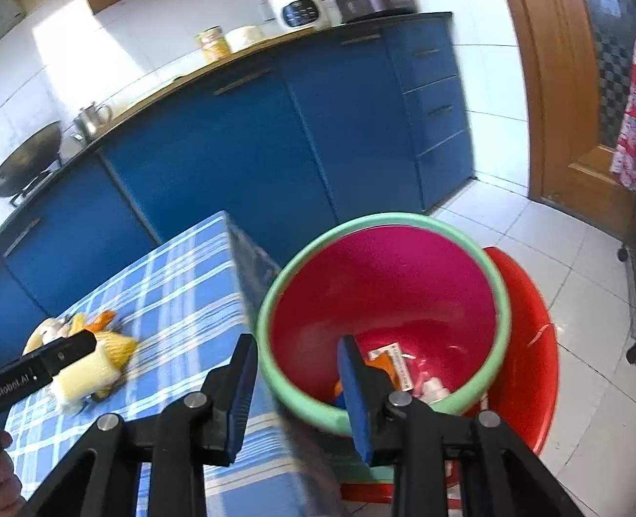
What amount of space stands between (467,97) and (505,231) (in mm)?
574

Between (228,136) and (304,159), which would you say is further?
(304,159)

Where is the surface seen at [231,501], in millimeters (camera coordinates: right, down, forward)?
(-55, 163, 146)

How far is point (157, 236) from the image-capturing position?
64.6 cm

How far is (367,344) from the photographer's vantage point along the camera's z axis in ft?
1.572

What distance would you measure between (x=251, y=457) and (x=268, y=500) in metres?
0.035

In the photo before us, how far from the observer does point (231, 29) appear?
90.6 cm

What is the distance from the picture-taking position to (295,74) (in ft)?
2.155

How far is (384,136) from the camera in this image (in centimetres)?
88.3

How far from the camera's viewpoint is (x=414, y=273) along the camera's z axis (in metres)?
0.373

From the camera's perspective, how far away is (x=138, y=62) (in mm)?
788

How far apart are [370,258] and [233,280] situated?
0.170m

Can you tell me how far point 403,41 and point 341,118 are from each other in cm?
38.7

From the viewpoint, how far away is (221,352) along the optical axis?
257mm

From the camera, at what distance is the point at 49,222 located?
0.477 meters

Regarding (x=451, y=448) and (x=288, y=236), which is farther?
(x=288, y=236)

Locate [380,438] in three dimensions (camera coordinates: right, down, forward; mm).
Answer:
(17, 46, 66)

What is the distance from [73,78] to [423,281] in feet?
4.168

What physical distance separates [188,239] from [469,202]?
3.688 feet

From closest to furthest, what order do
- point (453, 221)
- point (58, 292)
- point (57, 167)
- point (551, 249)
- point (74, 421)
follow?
point (74, 421) → point (58, 292) → point (57, 167) → point (551, 249) → point (453, 221)

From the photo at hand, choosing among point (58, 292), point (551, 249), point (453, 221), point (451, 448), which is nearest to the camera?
point (451, 448)

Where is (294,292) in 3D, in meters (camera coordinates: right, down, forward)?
(-0.026, 0.039, 0.339)

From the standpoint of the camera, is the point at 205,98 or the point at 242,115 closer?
the point at 205,98
